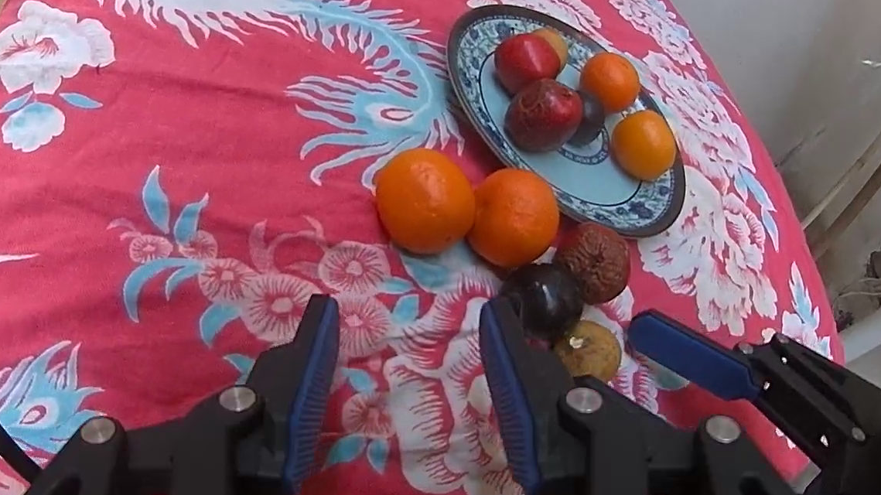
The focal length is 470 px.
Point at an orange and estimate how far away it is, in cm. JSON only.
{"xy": [517, 212], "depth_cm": 15.0}
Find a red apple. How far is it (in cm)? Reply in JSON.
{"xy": [526, 58], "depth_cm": 20.6}
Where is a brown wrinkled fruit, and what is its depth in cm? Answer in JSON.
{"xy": [595, 254], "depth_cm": 15.6}
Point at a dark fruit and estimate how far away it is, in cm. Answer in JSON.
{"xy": [543, 292], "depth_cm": 14.4}
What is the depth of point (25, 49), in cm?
14.4
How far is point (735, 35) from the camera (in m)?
0.600
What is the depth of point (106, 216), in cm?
12.7
